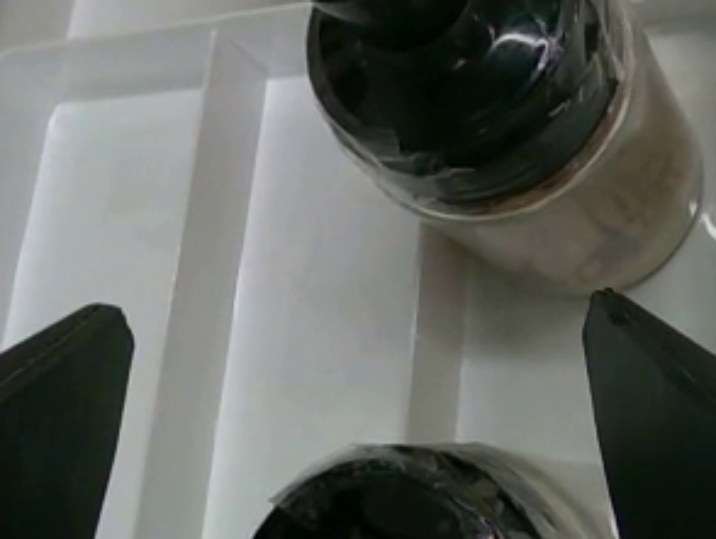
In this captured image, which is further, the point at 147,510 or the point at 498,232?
the point at 147,510

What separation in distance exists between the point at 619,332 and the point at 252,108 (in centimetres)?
21.5

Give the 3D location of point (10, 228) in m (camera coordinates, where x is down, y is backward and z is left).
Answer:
(-0.016, -0.360, 0.129)

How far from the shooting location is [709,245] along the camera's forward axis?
0.246m

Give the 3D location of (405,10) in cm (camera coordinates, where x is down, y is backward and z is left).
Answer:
(-4.1, -15.0, -0.8)

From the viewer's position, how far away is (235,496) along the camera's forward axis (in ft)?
0.973

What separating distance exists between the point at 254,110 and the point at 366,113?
156 mm

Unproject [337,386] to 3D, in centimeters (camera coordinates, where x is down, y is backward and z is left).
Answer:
(3.4, -28.9, 0.6)

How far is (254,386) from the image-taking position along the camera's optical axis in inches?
11.91

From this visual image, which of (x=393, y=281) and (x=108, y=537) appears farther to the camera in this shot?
(x=108, y=537)

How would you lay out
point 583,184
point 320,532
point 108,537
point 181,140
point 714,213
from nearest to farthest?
point 320,532, point 583,184, point 714,213, point 108,537, point 181,140

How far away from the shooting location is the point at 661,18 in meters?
0.260

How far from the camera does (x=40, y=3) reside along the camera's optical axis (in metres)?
0.373

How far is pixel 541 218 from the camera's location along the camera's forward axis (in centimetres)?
19.1

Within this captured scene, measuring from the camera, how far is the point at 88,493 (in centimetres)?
13.3

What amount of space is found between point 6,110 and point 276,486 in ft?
0.577

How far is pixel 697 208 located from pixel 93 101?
0.229 m

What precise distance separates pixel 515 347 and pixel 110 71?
18.0 cm

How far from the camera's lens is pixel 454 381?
0.880 feet

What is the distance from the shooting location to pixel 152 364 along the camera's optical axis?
0.324m

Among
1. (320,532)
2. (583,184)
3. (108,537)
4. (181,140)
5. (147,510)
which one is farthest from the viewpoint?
(181,140)

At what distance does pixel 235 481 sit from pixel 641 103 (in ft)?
0.569
